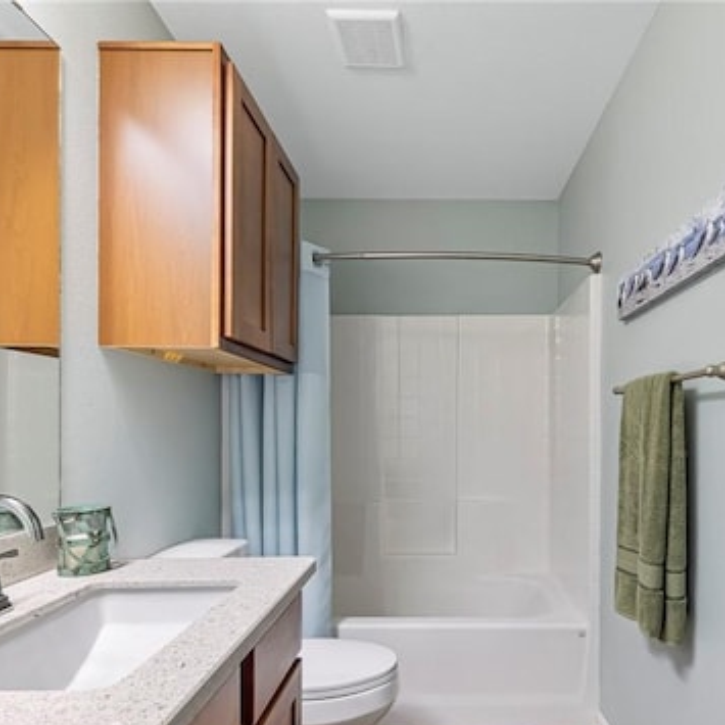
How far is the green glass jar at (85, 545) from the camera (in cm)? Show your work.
Edge pixels: (85, 506), (85, 576)
Real span ≈ 15.3 cm
Span in the image = 576 − 506 = 70 px
Focal length ≈ 580 px
Depth = focal length × real span ÷ span in the image = 580 × 15.3 ÷ 70 = 126.8 cm
